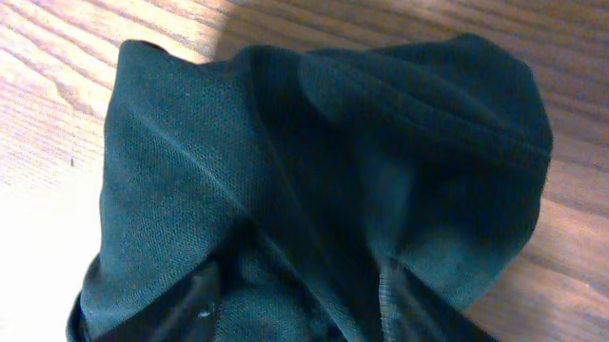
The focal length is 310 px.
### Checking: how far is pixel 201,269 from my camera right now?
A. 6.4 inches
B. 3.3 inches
B.

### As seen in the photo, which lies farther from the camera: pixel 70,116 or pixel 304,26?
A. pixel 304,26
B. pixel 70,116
B.

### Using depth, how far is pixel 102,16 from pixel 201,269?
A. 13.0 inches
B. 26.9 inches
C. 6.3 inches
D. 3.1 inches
C.

